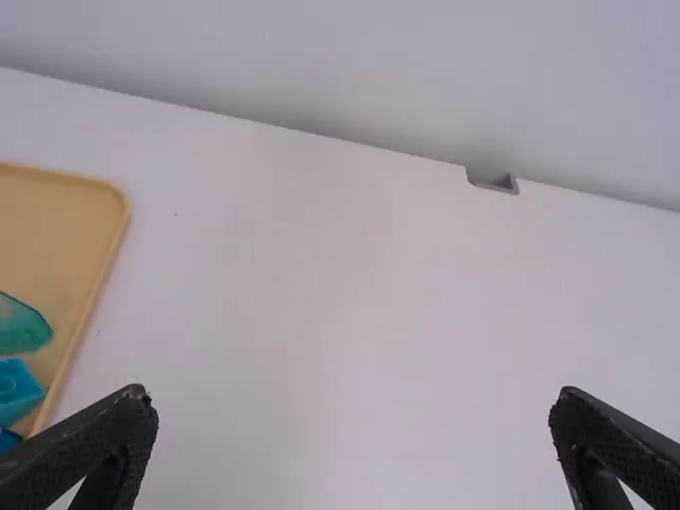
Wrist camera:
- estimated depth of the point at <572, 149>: 50.0 cm
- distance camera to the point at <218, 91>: 44.8 cm
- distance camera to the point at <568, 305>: 41.2 cm
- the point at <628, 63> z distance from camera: 41.6 cm
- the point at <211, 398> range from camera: 28.1 cm
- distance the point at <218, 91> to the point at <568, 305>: 42.9 cm
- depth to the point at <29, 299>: 28.4 cm
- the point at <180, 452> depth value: 25.9 cm
